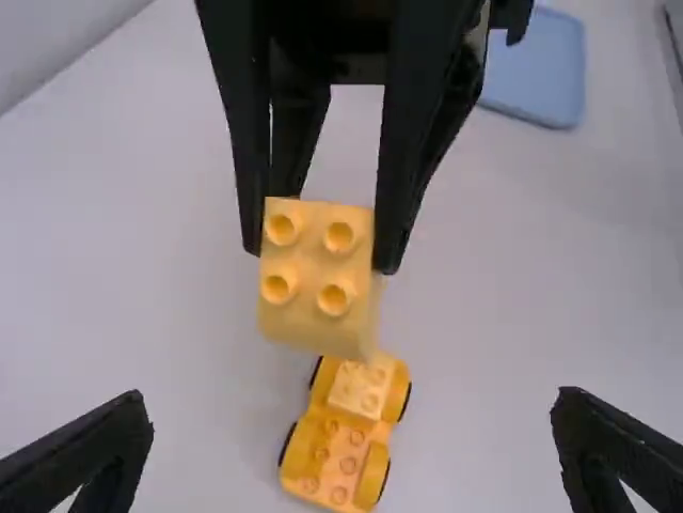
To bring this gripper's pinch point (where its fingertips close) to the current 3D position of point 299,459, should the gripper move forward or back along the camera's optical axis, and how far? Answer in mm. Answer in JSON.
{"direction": "forward", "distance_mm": 131}

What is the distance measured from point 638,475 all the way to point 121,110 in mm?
472

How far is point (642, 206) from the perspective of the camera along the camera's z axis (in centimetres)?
41.3

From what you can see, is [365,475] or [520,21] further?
[365,475]

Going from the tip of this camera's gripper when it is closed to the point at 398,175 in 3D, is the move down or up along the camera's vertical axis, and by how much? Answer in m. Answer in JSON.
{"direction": "up", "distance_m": 0.055}

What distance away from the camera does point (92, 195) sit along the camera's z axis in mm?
346

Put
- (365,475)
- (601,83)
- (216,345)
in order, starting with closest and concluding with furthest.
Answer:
(365,475)
(216,345)
(601,83)

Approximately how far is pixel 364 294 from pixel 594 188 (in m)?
0.406

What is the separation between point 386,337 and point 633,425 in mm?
234

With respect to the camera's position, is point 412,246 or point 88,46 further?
point 88,46

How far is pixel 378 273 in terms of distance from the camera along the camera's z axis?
114mm

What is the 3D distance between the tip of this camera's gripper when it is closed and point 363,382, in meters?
0.153

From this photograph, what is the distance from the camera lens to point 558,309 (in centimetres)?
33.5

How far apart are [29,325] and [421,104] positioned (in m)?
0.307

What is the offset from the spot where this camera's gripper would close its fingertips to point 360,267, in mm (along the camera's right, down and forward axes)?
(2, -33, 11)

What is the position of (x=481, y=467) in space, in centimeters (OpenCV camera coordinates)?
(8.3, 13.1, 26.1)

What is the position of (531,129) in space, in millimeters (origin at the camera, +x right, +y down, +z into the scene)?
(203, -146, 463)

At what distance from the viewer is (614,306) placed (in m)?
0.342

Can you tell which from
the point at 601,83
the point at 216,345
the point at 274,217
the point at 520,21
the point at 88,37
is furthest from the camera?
the point at 601,83

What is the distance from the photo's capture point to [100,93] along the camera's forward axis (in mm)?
417

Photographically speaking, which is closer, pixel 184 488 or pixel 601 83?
pixel 184 488

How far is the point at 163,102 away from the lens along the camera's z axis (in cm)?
42.1

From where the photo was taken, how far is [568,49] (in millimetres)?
562

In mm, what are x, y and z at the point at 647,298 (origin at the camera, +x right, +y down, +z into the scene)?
(252, 32, 350)

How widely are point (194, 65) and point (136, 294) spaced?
29.0 centimetres

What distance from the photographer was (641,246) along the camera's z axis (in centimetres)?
38.3

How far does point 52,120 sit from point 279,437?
36.3 centimetres
